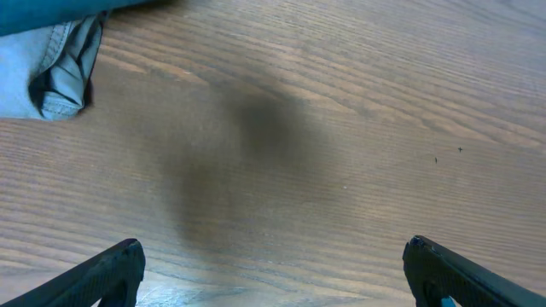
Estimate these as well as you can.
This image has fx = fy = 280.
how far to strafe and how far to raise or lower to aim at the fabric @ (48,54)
left 17.6 centimeters / up 4.8 centimeters
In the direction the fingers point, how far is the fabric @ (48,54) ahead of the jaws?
15.4 centimeters
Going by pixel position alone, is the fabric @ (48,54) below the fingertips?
no
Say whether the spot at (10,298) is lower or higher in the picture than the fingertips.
lower
